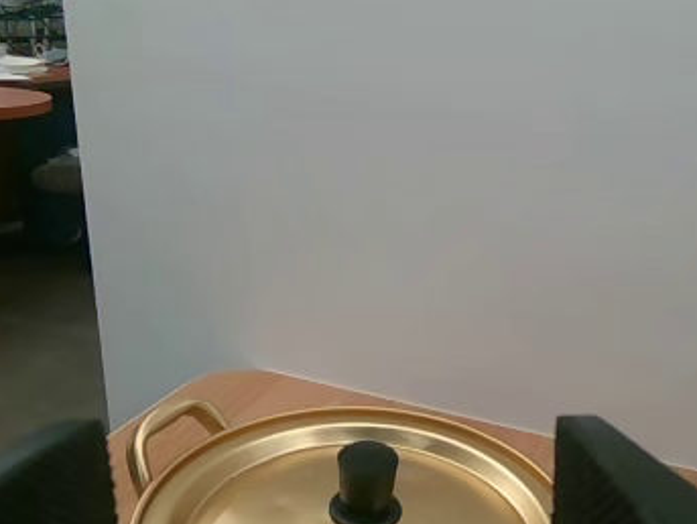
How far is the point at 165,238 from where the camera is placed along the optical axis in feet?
1.931

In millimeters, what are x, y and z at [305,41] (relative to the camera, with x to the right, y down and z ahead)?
(-26, -138, 496)

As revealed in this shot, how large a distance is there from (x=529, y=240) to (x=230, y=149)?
211 millimetres

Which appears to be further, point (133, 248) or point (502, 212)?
point (133, 248)

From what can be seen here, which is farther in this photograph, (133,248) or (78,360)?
(78,360)

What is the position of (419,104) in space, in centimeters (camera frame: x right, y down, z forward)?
(4.3, -9.5, 47.6)

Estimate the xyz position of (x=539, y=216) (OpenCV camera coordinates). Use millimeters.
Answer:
(114, -27, 464)

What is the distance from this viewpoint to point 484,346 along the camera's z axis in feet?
1.657

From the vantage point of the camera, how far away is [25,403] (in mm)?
1795

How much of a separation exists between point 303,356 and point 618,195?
24.8 centimetres

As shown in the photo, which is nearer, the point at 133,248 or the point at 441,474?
the point at 441,474

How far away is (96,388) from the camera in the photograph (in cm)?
187.2

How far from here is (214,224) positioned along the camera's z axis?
0.567 meters

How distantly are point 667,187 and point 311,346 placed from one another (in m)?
0.263

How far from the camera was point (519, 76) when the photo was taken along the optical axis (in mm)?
445

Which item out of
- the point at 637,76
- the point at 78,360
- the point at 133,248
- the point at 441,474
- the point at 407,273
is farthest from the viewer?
the point at 78,360

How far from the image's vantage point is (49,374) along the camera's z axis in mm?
1931

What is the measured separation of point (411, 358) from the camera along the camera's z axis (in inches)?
20.90

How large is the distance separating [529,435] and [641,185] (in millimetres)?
177

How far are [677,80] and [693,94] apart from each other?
0.038 ft

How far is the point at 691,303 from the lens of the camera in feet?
1.446

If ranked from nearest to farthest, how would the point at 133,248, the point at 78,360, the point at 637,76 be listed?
1. the point at 637,76
2. the point at 133,248
3. the point at 78,360

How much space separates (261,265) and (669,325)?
0.899 ft
